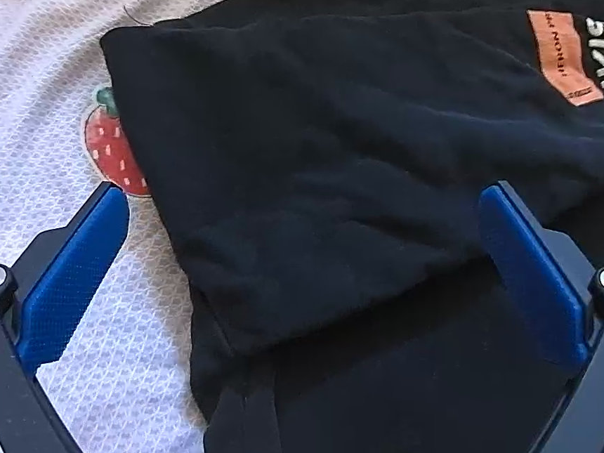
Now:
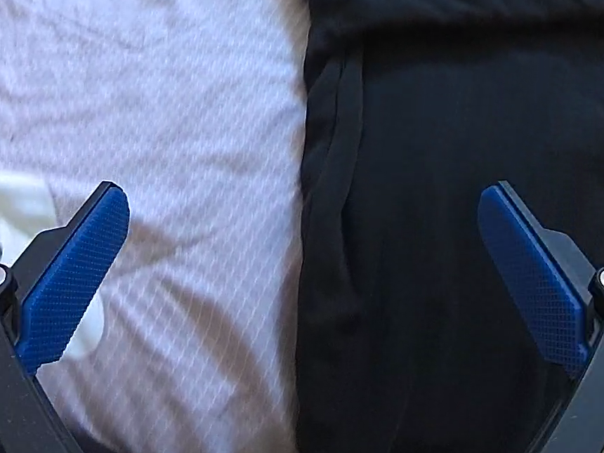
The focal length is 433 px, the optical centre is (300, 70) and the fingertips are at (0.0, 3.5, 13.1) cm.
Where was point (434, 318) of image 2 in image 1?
out of view
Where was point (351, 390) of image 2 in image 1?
out of view
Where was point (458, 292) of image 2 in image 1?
out of view
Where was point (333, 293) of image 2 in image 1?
out of view
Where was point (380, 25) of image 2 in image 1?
[290, 336]
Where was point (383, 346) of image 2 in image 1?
out of view
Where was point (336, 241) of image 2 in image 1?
out of view
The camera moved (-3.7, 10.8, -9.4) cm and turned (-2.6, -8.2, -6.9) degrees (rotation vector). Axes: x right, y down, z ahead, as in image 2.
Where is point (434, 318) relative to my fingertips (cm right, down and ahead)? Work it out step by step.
Same point in image 1: out of view, so can't triangulate
Depth ≈ 15.0 cm
Right of the camera ≈ 5.5 cm
Down from the camera ≈ 10.1 cm
From the fingertips = (right, down, depth) - fingertips = (5.5, 10.1, 15.0) - (0.0, 3.5, 13.1) = (5.5, 6.6, 1.9) cm
If I closed now, would that point be between the fingertips? no
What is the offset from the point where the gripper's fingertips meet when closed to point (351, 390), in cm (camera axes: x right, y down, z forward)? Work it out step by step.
Same point in image 1: out of view, so can't triangulate
Depth ≈ 13.4 cm
Right of the camera ≈ 2.0 cm
Down from the camera ≈ 12.4 cm
From the fingertips = (right, down, depth) - fingertips = (2.0, 12.4, 13.4) - (0.0, 3.5, 13.1) = (2.0, 8.9, 0.3) cm
If I closed now, would that point be between the fingertips? no
